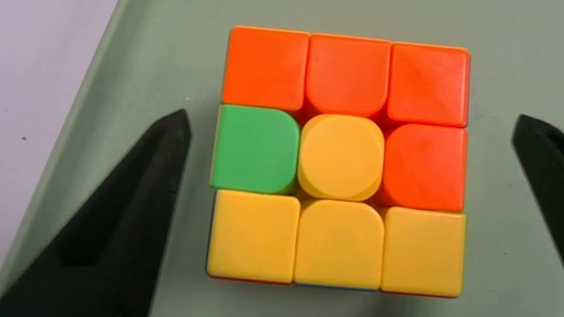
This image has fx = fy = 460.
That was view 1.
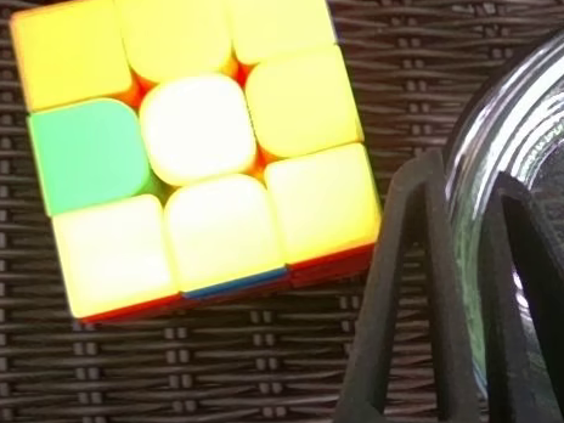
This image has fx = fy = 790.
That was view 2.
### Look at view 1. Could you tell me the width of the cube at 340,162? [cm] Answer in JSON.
{"answer_cm": 1.8}

